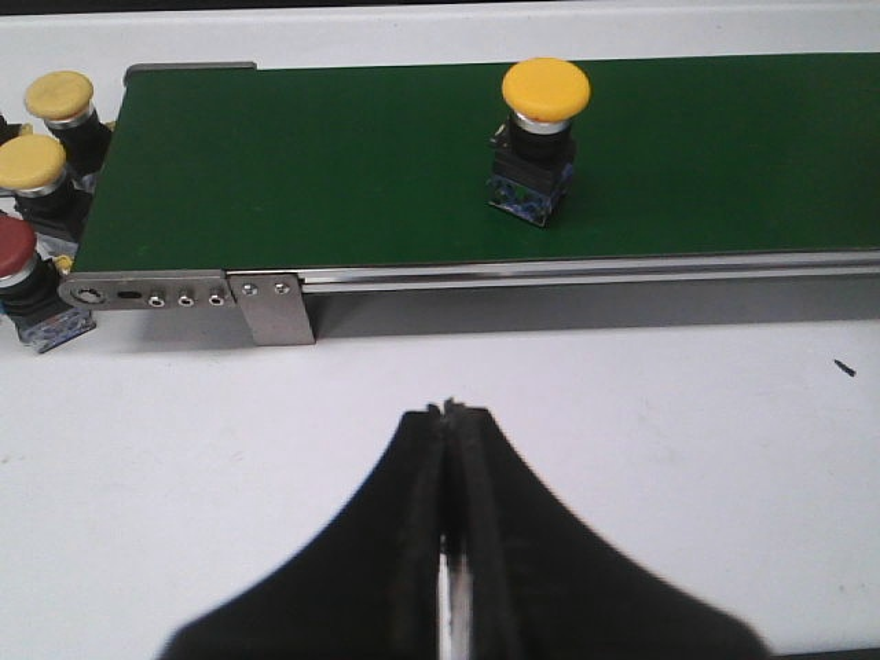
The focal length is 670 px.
Would a 3 inches slot accommodate the yellow button at column 545, row 88 widthwise? Format: JSON Answer: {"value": true}
Of the yellow button at column 545, row 88 and the green conveyor belt, which lies nearer to the camera? Format: JSON Answer: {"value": "yellow button"}
Give me the range from the camera to the red button at column 17, row 234. I need it in inches. Format: JSON Answer: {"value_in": 13.1}
